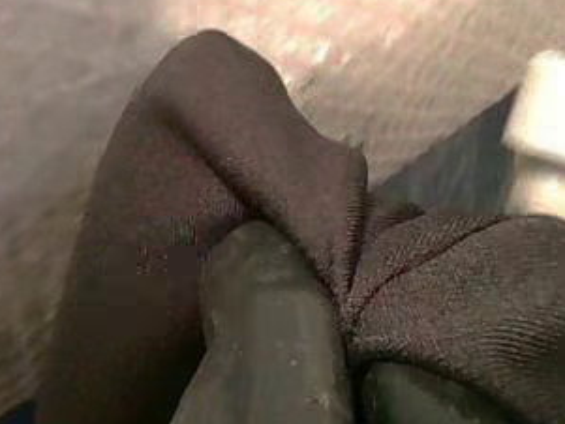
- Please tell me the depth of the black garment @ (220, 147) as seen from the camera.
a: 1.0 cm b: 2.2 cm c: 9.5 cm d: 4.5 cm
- c
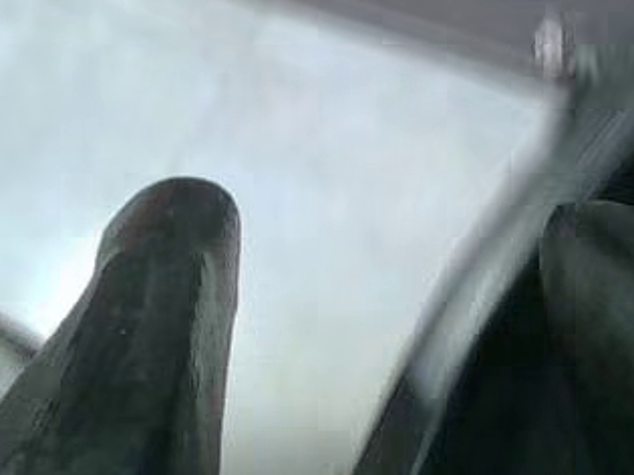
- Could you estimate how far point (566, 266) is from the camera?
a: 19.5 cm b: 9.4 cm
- b
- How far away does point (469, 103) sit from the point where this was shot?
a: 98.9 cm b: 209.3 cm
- a
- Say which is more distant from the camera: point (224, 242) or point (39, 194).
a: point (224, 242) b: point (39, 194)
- b
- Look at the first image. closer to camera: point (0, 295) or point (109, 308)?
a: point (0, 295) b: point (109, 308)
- b
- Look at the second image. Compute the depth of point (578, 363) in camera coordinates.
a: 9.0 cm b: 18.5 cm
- a
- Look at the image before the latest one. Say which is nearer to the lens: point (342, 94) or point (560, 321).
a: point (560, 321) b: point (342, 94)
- a
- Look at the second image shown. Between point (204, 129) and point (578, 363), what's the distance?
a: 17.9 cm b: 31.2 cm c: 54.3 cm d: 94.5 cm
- d
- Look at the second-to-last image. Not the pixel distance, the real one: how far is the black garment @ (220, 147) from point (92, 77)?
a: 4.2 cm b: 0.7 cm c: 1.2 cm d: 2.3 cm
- a
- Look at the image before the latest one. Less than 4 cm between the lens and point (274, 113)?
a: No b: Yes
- a
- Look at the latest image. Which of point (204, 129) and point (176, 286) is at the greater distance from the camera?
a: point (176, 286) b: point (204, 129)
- b
